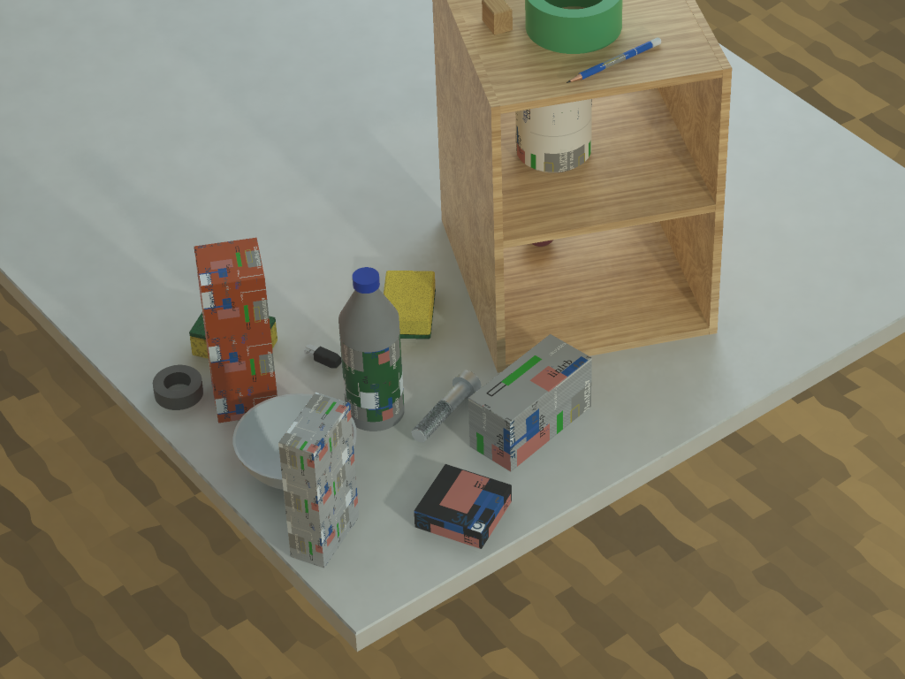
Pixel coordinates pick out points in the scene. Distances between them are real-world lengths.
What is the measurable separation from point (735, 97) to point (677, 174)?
47.2cm

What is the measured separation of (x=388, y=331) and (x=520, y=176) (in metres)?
0.260

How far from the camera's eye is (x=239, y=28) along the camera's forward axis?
3437 mm

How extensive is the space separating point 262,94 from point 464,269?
0.485 m

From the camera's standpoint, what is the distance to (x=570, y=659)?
361.4cm

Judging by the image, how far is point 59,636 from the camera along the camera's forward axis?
3.678 meters

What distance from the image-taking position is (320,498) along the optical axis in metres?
2.607

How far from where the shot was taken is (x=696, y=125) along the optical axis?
9.263ft

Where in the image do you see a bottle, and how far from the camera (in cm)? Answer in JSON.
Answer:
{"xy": [371, 354], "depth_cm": 275.0}

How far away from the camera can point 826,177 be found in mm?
3152

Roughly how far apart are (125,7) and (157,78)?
0.183 metres

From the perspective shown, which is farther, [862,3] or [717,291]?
[862,3]

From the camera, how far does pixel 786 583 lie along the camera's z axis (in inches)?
146.20

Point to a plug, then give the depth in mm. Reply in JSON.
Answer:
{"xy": [323, 355], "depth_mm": 2906}

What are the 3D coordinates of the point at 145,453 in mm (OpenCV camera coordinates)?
(-494, 183, 3963)

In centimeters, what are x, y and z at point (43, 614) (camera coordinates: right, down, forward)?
(-61.5, 41.3, 371.2)

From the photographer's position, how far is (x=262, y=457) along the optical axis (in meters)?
2.791

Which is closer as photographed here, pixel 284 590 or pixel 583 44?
pixel 583 44

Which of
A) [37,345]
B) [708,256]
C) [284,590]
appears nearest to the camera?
[708,256]
